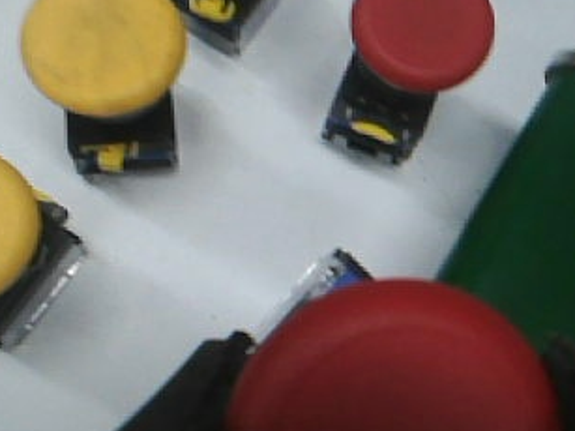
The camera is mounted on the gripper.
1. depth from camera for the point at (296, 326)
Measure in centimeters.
10.6
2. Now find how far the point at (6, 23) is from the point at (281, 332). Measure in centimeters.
22.7
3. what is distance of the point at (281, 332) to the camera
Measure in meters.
0.107
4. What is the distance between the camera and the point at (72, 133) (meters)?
0.261
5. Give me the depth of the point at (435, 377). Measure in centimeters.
10.1
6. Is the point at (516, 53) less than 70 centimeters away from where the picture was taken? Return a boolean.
True
